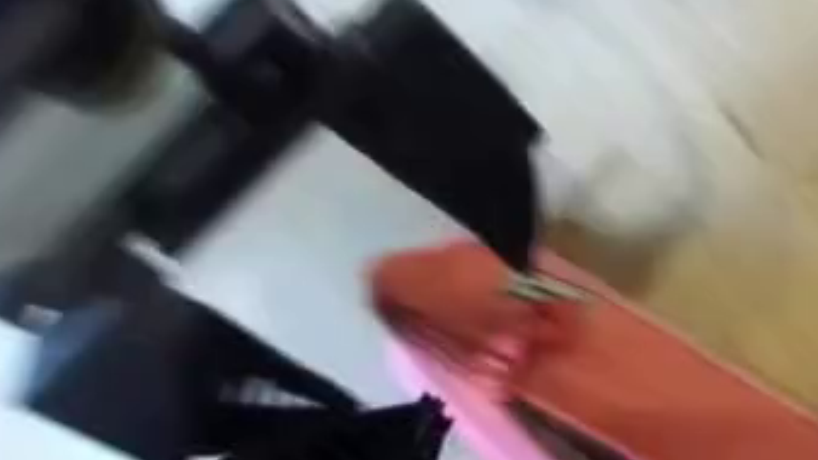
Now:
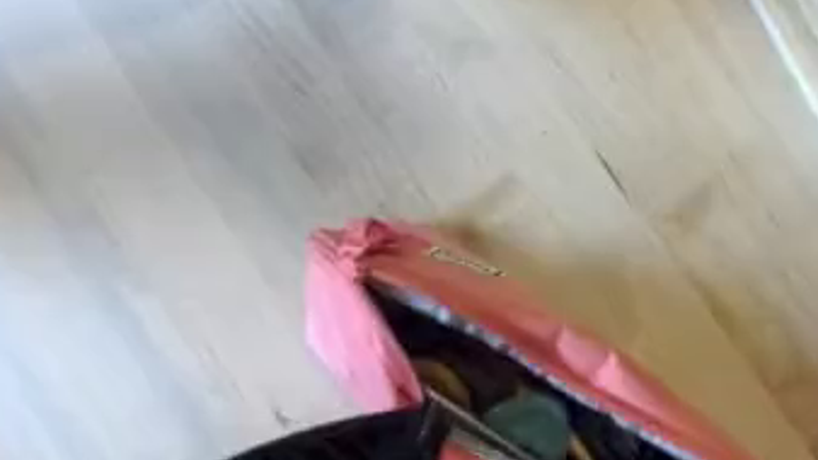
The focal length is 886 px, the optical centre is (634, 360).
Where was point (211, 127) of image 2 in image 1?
hidden
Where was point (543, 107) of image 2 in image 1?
[650, 54]
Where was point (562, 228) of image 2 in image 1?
[683, 206]
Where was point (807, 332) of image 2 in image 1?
out of view
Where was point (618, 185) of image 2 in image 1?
[748, 141]
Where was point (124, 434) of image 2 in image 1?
out of view
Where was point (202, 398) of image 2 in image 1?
hidden
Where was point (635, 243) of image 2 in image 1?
[774, 214]
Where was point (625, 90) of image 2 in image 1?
[751, 15]
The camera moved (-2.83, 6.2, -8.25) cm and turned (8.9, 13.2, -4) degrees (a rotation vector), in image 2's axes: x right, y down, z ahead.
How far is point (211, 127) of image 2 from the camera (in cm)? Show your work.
Same point in image 1: hidden, so can't triangulate
Depth by eye: about 44.6 cm
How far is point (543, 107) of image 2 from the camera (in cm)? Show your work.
Same point in image 1: (650, 54)
Lens distortion: small
Corrected for the turn = (650, 54) rotated by (-8.9, -13.2, 4) degrees = (463, 192)
Disparity in y = 192 - 107 = 85 px
Pixels from centre = 192 - 360 = -168 px
Depth = (focal length * move down - pixels from centre * move ahead) / disparity = (886 * 6.2 - (-168) * (-8.25)) / 85 = (5493.2 - 1386) / 85 = 4107.2 / 85 = 48.3 cm
